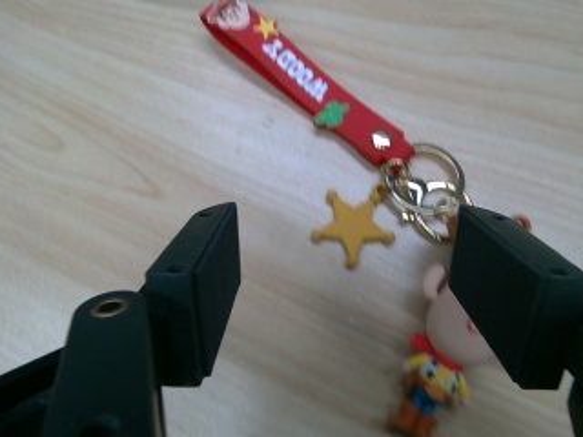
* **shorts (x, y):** Not in this picture.
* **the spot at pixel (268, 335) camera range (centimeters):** 13.7
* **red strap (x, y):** (310, 86)
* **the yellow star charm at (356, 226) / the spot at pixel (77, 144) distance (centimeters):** 11.9
